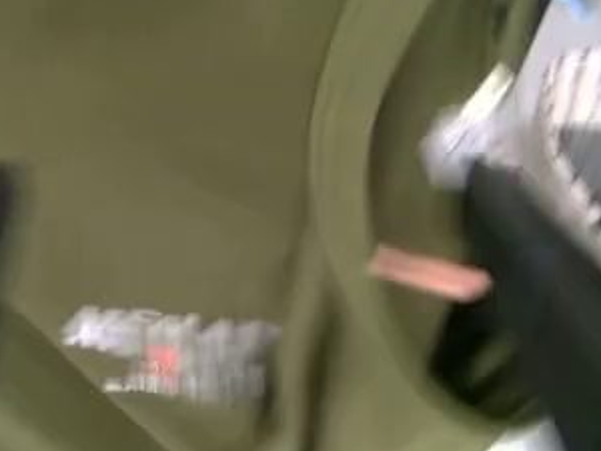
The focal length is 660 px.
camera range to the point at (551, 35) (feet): 5.4
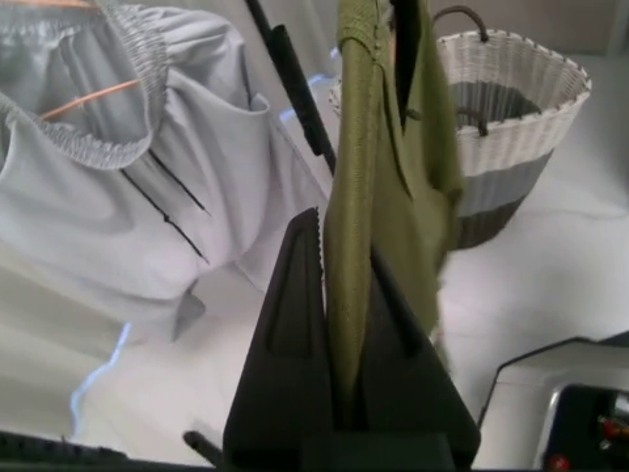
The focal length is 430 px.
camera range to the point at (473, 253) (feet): 4.0
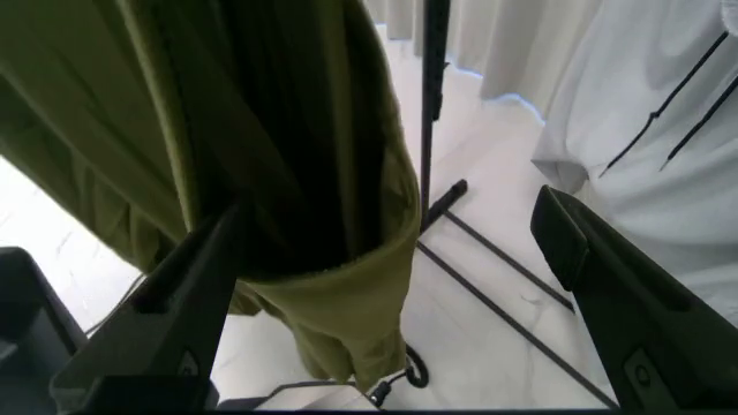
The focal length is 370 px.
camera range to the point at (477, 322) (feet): 3.4
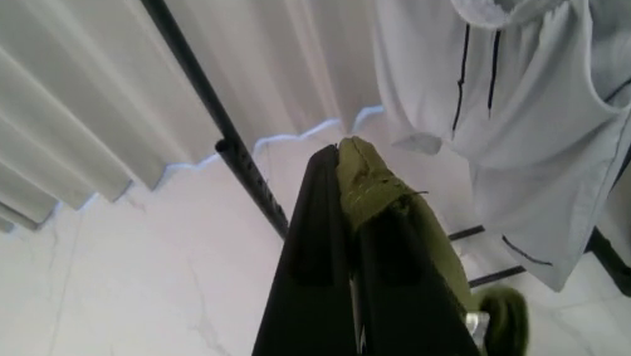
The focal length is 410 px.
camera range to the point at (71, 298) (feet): 4.7
